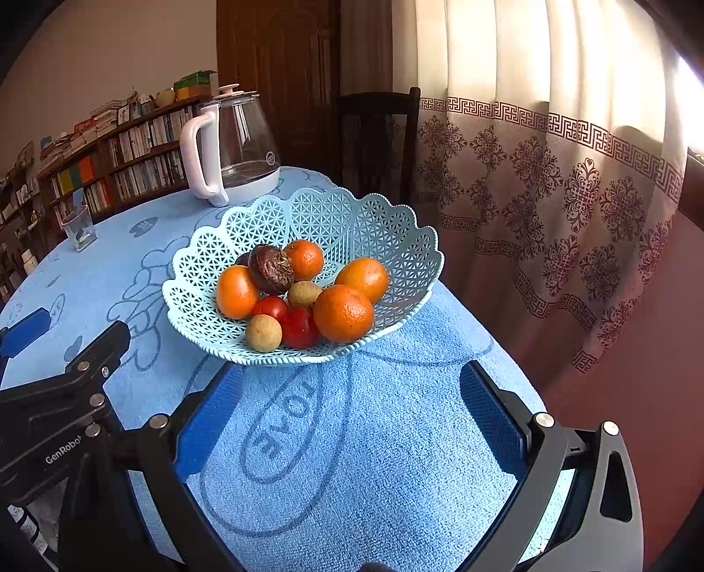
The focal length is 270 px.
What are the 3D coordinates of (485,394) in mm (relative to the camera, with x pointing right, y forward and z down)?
(50, 84, 38)

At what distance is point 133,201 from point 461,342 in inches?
80.07

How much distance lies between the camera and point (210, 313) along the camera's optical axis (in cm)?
19.3

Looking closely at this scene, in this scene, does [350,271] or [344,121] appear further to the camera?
[344,121]

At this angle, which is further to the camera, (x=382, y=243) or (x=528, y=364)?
(x=528, y=364)

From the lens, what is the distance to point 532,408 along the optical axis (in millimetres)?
137

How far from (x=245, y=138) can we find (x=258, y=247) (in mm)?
292

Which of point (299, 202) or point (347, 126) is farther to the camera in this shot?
point (347, 126)

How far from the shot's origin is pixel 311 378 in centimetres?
17.2

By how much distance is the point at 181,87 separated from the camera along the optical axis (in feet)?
3.394

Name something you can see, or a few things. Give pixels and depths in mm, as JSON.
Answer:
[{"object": "pale blue lattice basket", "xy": [326, 211], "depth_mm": 283}]

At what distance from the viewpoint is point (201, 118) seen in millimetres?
294

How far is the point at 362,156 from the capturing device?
1.081 meters

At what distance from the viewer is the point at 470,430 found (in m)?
0.129

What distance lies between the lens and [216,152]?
34.3 cm

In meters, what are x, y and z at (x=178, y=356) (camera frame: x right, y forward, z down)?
(-0.136, 0.180, 0.054)

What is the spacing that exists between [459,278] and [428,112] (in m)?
0.648

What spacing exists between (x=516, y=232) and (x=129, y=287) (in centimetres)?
89.0
